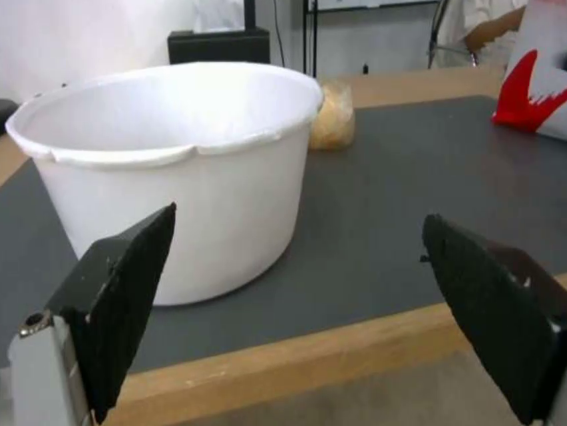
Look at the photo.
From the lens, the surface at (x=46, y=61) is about 66.6 cm away.
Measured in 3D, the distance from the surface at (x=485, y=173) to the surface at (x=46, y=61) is 81.8 cm.
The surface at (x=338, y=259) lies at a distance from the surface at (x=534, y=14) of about 38.9 cm.
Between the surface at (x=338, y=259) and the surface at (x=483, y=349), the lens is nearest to the surface at (x=483, y=349).
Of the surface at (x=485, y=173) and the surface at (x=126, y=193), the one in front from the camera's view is the surface at (x=126, y=193).
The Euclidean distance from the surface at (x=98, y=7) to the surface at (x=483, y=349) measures 79.9 cm.
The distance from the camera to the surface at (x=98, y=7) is 65.8 cm.
